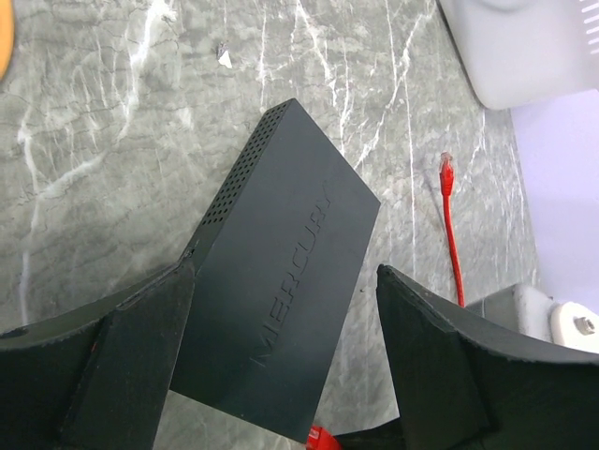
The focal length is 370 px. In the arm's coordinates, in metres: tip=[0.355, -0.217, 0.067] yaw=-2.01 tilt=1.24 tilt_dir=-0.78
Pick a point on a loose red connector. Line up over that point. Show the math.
Loose red connector: at (447, 173)
Where the gripper would land: (240, 275)
Offset right in the picture ~ 0.223 m
Offset up in the picture ~ 0.111 m
Picture right, in the arm's axes = (cos(yaw), sin(yaw)) = (cos(-2.01), sin(-2.01)) = (-0.425, -0.905)
Picture up, in the arm's axes = (-sin(yaw), cos(yaw)) = (0.905, -0.425)
Move = offset right * picture right + offset up * picture up = 0.223 * (-0.425, -0.905) + 0.111 * (0.905, -0.425) = (0.006, -0.249) m
New position = tip + move = (0.355, -0.217) + (0.006, -0.249) = (0.361, -0.466) m
Length of the move = sqrt(0.006**2 + (-0.249)**2) = 0.249 m
Lined up before the move (within 0.02 m)? 0.249 >= 0.02, so no
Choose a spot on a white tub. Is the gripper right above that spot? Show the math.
White tub: at (524, 47)
Where the gripper would land: (240, 275)
Offset right in the picture ~ 0.334 m
Offset up in the picture ~ 0.283 m
Picture right, in the arm's axes = (cos(yaw), sin(yaw)) = (cos(-2.01), sin(-2.01)) = (-0.425, -0.905)
Picture up, in the arm's axes = (-sin(yaw), cos(yaw)) = (0.905, -0.425)
Move = offset right * picture right + offset up * picture up = 0.334 * (-0.425, -0.905) + 0.283 * (0.905, -0.425) = (0.114, -0.423) m
New position = tip + move = (0.355, -0.217) + (0.114, -0.423) = (0.469, -0.640) m
Length of the move = sqrt(0.114**2 + (-0.423)**2) = 0.438 m
Lined up (within 0.02 m)? 0.438 >= 0.02, so no
